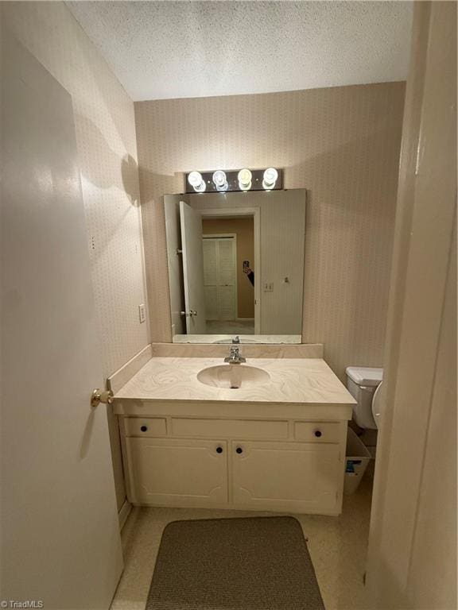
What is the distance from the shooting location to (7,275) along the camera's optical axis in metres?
0.53

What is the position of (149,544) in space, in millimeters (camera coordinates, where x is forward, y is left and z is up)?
(1212, 398, -1206)

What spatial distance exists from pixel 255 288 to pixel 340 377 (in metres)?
0.82

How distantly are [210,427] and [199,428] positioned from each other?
0.18ft

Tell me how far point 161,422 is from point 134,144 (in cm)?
159

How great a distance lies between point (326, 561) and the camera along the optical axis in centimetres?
114

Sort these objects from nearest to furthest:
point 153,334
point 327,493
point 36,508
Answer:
1. point 36,508
2. point 327,493
3. point 153,334

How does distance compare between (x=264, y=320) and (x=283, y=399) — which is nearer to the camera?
(x=283, y=399)

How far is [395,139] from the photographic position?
4.42 feet

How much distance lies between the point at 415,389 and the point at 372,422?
119cm

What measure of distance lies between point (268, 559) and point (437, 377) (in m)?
1.30

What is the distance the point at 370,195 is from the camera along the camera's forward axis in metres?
1.41

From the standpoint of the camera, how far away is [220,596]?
3.33ft

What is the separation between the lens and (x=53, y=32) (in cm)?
84

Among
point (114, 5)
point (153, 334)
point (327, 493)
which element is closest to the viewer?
point (114, 5)

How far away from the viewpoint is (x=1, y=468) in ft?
1.69

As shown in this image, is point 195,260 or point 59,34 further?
point 195,260

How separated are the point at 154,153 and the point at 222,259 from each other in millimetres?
755

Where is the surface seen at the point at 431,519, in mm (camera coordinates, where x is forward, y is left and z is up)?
(435, -365, -387)

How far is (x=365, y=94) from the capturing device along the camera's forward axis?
4.35 feet

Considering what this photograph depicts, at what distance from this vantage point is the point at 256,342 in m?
1.65

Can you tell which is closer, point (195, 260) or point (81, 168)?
point (81, 168)

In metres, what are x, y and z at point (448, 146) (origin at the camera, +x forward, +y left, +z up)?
(0.39, -0.35, 0.25)
